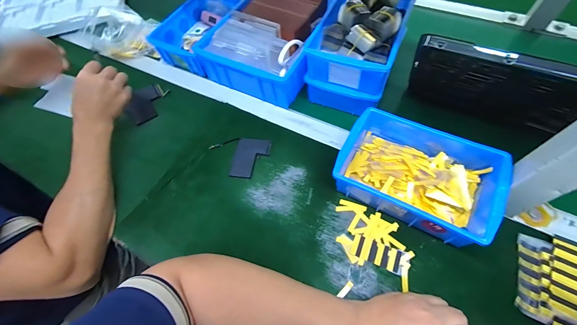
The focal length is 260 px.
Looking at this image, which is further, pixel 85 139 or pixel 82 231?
pixel 85 139

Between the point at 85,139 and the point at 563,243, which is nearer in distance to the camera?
the point at 563,243

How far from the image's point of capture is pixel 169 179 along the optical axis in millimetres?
440

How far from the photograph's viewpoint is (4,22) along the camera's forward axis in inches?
27.37

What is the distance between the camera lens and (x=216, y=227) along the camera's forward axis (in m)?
0.398

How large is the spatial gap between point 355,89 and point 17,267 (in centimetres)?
50.9

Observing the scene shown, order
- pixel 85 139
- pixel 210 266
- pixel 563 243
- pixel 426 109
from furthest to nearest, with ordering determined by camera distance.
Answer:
pixel 426 109, pixel 85 139, pixel 563 243, pixel 210 266

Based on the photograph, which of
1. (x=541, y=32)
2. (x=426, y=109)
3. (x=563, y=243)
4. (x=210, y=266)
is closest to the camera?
(x=210, y=266)

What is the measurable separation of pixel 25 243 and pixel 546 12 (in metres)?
0.947

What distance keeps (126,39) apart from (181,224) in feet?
1.552

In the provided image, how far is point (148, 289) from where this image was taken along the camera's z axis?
0.844ft

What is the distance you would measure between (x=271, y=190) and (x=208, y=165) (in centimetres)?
12.0

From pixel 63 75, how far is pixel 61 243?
45.6cm

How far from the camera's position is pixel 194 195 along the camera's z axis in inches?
16.55

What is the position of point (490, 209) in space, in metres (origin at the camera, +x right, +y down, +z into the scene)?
(0.247, 0.057, 0.319)

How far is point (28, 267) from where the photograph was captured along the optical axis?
12.46 inches

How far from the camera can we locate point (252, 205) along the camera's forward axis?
408 millimetres

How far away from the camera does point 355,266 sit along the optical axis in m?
0.352

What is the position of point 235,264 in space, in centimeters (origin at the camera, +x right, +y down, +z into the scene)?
(-6.3, 12.0, 30.8)

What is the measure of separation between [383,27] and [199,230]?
1.367ft

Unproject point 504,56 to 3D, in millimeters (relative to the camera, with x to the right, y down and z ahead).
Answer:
(208, -102, 250)

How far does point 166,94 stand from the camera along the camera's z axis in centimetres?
54.8
